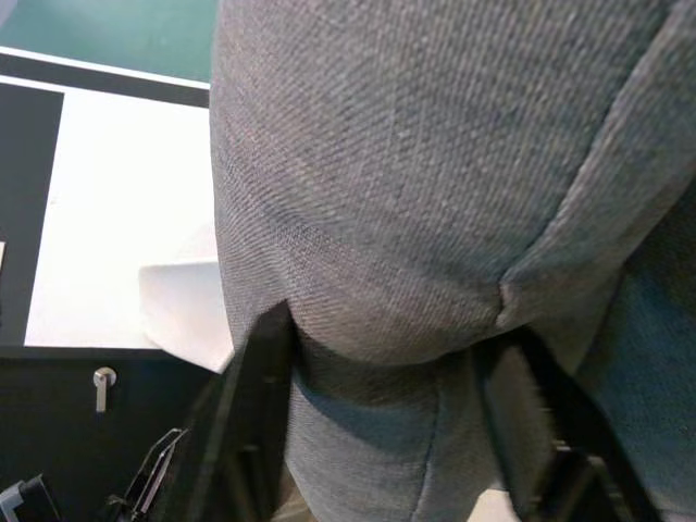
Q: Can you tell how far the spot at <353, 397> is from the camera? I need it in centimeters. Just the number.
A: 9.9
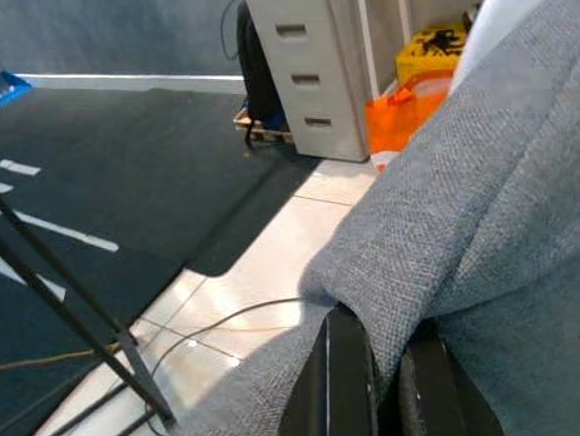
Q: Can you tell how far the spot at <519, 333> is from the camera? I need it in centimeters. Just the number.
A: 10.2
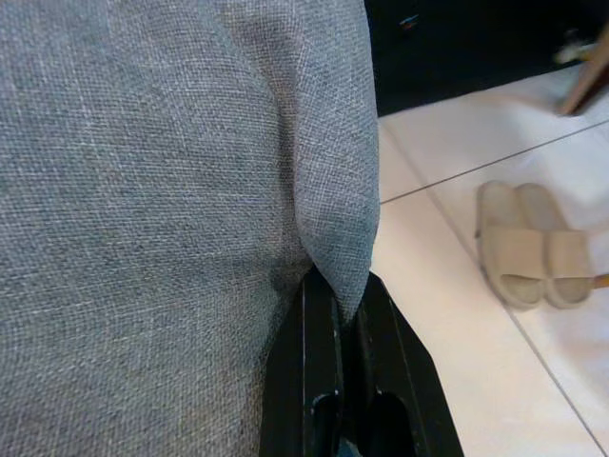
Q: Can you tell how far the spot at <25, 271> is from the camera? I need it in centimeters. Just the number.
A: 6.9
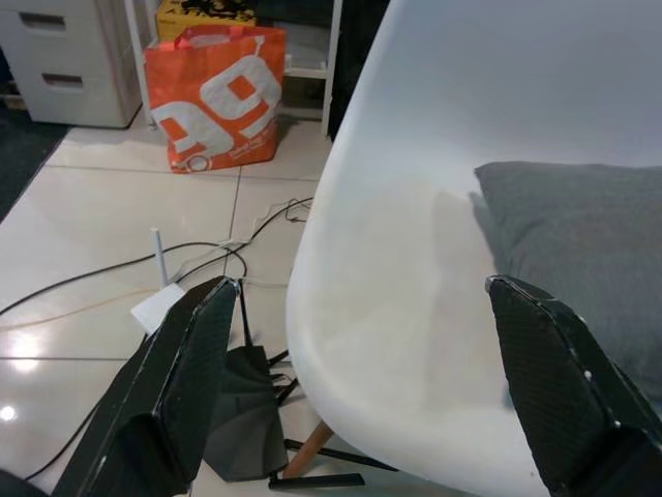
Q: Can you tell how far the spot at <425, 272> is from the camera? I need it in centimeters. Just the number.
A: 43.5
